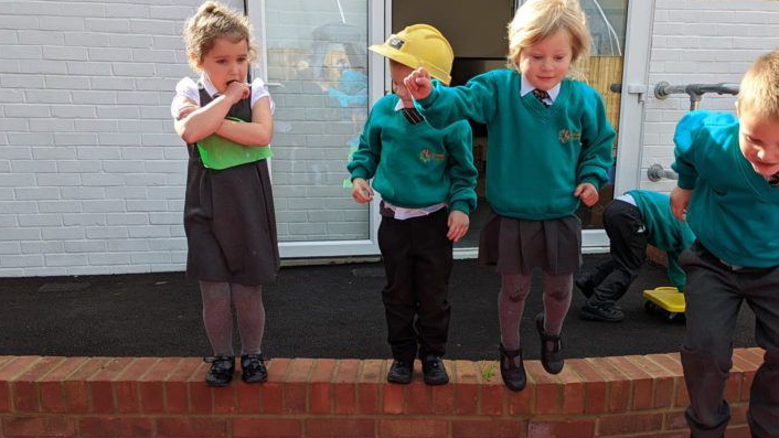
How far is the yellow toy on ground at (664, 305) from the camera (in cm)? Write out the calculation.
Opposite edges: (644, 303), (685, 303)
Actual size ≈ 21.3 cm
Apparent size = 685 - 644 = 41 px
Focal length ≈ 760 px
Depth = focal length * actual size / apparent size = 760 * 21.3 / 41 = 394.8 cm
